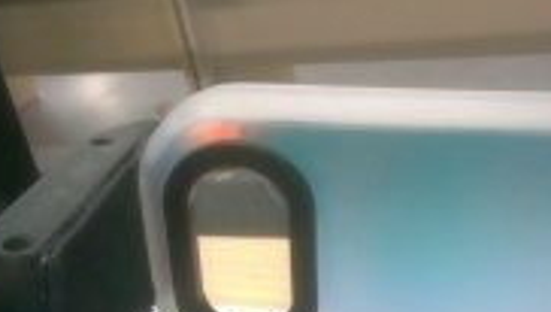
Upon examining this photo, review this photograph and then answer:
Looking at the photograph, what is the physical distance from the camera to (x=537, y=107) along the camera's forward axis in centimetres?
7.2

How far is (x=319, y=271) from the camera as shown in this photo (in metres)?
0.083

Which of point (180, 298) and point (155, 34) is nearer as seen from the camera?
point (180, 298)

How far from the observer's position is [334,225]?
0.081 metres

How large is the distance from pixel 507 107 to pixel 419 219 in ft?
0.056

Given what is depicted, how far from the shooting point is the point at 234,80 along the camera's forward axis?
1839mm

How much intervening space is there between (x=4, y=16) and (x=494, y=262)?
81.48 inches

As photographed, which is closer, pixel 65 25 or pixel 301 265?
pixel 301 265

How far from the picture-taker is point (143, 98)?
2.661 metres

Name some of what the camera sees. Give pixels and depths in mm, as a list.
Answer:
- phone case [440,295]: 82 mm

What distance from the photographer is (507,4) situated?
1492 mm

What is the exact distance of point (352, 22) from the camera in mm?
1639

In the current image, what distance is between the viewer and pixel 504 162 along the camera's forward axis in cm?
7.4

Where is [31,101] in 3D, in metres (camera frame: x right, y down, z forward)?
(-1.008, -0.234, 2.890)

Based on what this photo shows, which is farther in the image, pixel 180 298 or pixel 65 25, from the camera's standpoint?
pixel 65 25

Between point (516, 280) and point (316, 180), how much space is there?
0.028 meters

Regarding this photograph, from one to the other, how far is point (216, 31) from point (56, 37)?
1.611ft

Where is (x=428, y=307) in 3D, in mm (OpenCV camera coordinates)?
(20, 19, 83)
